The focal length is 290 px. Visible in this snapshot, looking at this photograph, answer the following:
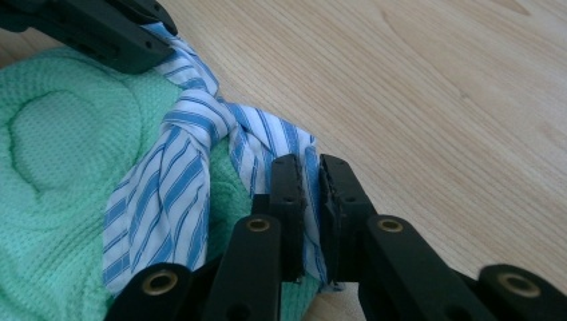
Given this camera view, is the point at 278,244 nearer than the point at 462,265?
Yes

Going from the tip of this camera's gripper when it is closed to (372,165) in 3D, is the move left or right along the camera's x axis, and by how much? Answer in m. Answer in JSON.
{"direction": "right", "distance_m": 0.028}

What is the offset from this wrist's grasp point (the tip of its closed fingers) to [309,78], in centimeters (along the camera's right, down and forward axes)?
(0.3, -4.4, 2.1)

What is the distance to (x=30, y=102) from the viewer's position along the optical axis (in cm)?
12.2

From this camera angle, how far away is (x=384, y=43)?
0.140 metres

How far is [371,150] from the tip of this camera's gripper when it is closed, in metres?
0.032

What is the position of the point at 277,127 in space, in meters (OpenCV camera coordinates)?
(-0.002, -0.010, 0.093)

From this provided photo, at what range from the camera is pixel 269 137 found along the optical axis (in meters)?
0.093

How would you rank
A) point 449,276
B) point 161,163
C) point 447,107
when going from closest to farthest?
point 449,276, point 161,163, point 447,107

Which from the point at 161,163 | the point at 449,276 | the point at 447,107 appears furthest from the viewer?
the point at 447,107

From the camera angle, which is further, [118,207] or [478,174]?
[478,174]

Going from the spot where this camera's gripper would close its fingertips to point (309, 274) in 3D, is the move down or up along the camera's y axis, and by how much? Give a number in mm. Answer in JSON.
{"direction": "down", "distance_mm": 26}

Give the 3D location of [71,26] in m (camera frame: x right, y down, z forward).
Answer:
(-0.074, -0.047, 0.100)

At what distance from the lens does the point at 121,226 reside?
0.279 ft

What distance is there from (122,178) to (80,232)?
0.077ft

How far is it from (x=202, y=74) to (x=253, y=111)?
0.139 feet

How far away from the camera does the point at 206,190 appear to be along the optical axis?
76 millimetres

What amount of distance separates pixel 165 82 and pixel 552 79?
176mm

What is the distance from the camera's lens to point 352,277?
7.4 centimetres

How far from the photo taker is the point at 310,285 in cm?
8.3

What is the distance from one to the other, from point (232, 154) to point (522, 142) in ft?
0.408

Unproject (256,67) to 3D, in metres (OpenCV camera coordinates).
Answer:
(-0.012, -0.043, 0.135)

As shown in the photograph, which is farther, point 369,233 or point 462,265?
point 462,265

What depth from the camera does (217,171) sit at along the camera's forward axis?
94mm

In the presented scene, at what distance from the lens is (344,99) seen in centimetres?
13.0

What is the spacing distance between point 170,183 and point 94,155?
0.188ft
